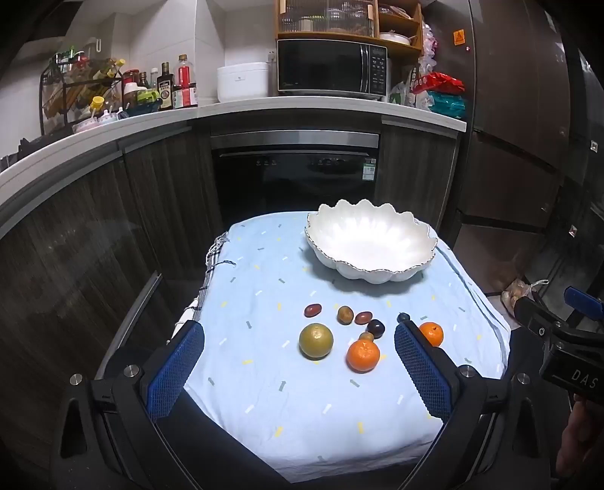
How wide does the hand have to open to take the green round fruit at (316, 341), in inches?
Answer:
1.8 inches
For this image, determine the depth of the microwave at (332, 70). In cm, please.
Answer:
67.9 centimeters
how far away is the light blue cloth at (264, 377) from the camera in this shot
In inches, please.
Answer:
11.0 inches
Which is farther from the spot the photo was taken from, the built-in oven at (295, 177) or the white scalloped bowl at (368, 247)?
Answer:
The built-in oven
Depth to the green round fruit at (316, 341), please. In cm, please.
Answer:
28.9 centimeters
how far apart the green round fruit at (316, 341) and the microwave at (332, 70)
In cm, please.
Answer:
93.0 centimeters
